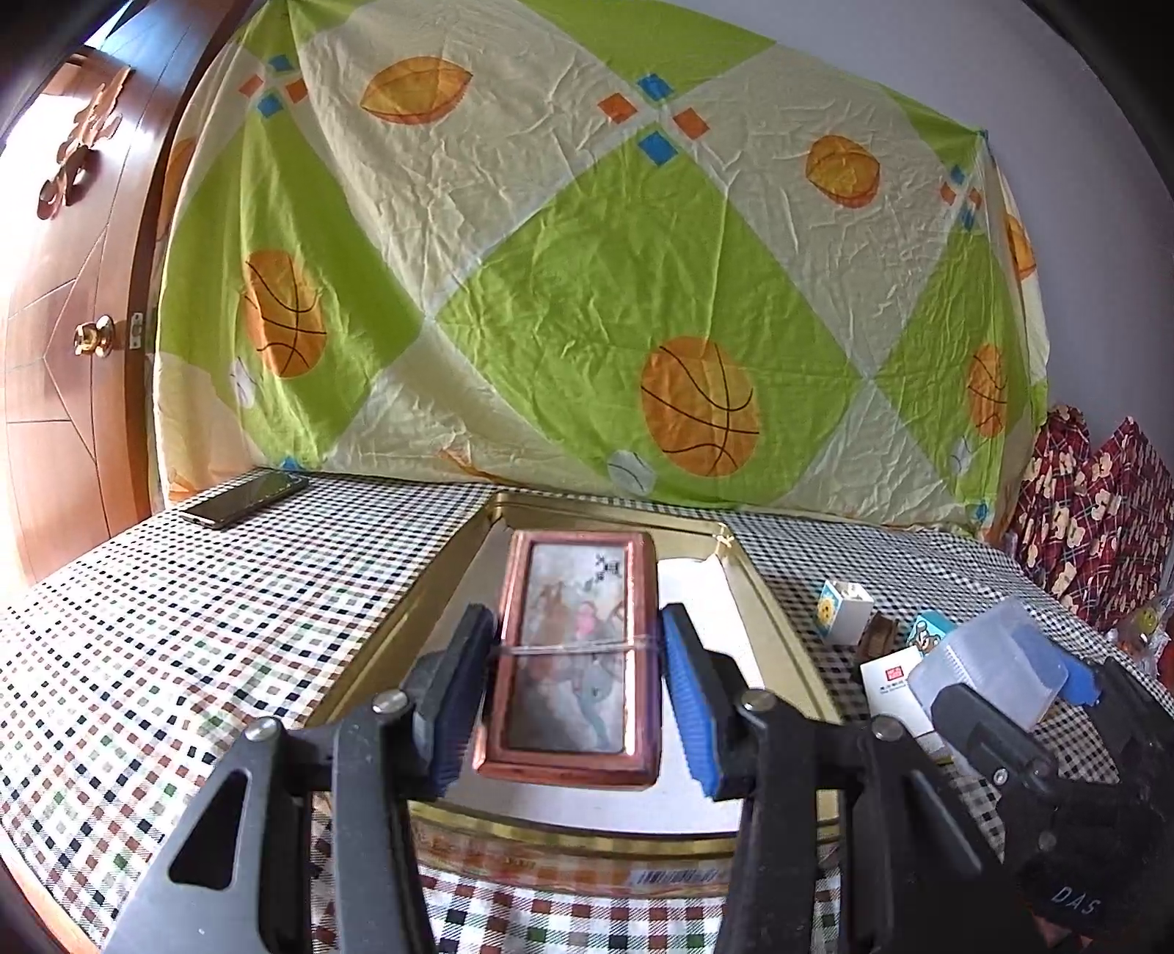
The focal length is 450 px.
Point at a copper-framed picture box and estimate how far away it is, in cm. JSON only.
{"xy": [572, 707], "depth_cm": 9.6}
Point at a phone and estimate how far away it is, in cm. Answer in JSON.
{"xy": [246, 498], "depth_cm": 38.8}
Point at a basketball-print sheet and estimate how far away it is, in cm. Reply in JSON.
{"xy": [601, 246], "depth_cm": 42.7}
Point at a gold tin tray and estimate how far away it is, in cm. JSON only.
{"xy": [569, 869], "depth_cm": 10.9}
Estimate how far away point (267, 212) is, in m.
0.37
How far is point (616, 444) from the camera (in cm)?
51.4
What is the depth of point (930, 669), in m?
0.11
